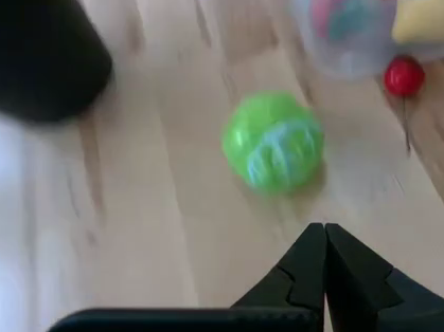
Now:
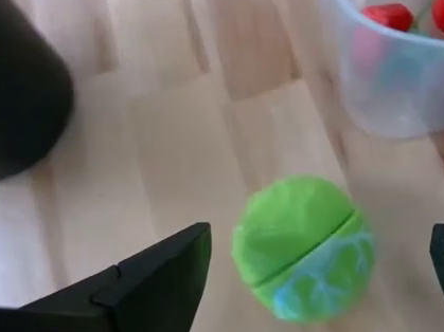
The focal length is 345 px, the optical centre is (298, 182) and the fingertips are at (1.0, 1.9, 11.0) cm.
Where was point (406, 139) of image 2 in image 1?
[355, 79]
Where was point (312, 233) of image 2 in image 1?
[273, 117]
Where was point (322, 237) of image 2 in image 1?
[279, 118]
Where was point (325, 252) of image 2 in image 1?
[282, 127]
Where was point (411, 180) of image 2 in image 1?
[360, 109]
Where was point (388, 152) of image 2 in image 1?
[342, 91]
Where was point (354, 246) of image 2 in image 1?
[306, 131]
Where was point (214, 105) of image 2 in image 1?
[215, 68]
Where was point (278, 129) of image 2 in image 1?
[261, 80]
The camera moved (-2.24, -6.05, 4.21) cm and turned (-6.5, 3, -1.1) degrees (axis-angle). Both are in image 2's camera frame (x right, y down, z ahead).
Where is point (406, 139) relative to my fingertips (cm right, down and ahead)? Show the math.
Match in image 1: (355, 79)
Lens distortion: small
Without the rotation = (355, 79) rotated by (6.5, -3, 1.1) degrees = (341, 37)
Shift in y = 37 - 139 = -102 px
Pixels from centre = 37 - 182 = -145 px
Depth = (focal length · move down - pixels from centre · move ahead) / shift = (345 · (-6.05) - (-145) · 4.21) / (-102) = (-2087.25 - (-610.45)) / (-102) = -1476.8 / (-102) = 14.5 cm
Right of the camera = (x - centre x) · depth / focal length = (406 - 298) · 14.5 / 345 = 4.5 cm
Down from the camera = (y - centre y) · depth / focal length = (139 - 182) · 14.5 / 345 = -1.8 cm
From the fingertips = (right, down, depth) - fingertips = (4.5, -1.8, 14.5) - (1.0, 1.9, 11.0) = (3.5, -3.7, 3.5) cm
Between the fingers? no
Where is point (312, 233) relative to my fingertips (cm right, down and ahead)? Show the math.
Match in image 1: (273, 117)
Lens distortion: small
Without the rotation = (273, 117) rotated by (6.5, -3, 1.1) degrees = (255, 74)
Shift in y = 74 - 233 = -159 px
Pixels from centre = 74 - 182 = -108 px
Depth = (focal length · move down - pixels from centre · move ahead) / shift = (345 · (-6.05) - (-108) · 4.21) / (-159) = (-2087.25 - (-454.68)) / (-159) = -1632.57 / (-159) = 10.3 cm
Right of the camera = (x - centre x) · depth / focal length = (312 - 298) · 10.3 / 345 = 0.4 cm
Down from the camera = (y - centre y) · depth / focal length = (233 - 182) · 10.3 / 345 = 1.5 cm
From the fingertips = (right, down, depth) - fingertips = (0.4, 1.5, 10.3) - (1.0, 1.9, 11.0) = (-0.6, -0.4, -0.7) cm
Between the fingers? yes
